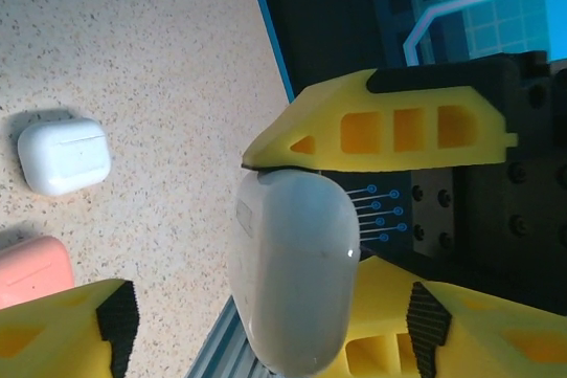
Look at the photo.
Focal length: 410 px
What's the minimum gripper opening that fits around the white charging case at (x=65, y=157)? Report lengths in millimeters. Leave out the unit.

53

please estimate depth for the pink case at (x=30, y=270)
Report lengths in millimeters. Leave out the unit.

209

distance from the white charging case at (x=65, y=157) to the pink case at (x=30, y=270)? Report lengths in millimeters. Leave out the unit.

66

